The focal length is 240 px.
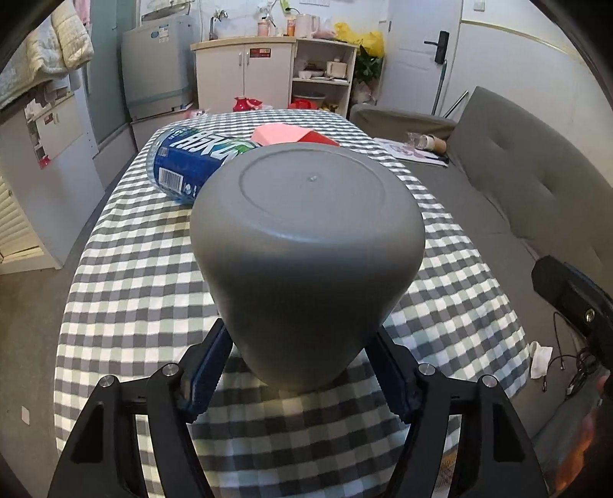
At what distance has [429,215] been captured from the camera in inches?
8.61

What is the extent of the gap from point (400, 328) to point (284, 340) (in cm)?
10.6

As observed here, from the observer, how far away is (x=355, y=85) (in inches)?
62.83

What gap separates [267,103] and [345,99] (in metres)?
0.67

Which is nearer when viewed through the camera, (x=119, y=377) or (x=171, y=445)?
(x=171, y=445)

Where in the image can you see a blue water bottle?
(192, 163)

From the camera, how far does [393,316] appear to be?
146mm

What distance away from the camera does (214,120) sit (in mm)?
380

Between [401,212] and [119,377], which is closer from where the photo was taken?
[401,212]

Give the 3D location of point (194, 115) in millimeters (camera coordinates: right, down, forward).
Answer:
(-744, -1059, 1337)

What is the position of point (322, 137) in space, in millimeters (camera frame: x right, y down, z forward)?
(20, -106, 179)

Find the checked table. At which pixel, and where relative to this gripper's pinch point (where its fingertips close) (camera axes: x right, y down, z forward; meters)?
(127, 276), offset (-0.134, -0.024, 0.019)

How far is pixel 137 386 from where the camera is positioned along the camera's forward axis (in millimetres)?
66

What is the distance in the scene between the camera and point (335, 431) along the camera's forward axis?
0.10m

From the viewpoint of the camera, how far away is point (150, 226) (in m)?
0.18

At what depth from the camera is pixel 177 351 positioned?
0.12 meters

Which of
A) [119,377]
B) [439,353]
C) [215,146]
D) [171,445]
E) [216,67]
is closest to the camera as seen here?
[171,445]

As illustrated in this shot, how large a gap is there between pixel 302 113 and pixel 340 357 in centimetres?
48.2

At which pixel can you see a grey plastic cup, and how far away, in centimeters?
[307, 253], 4.9 centimeters

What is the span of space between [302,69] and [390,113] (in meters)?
1.16
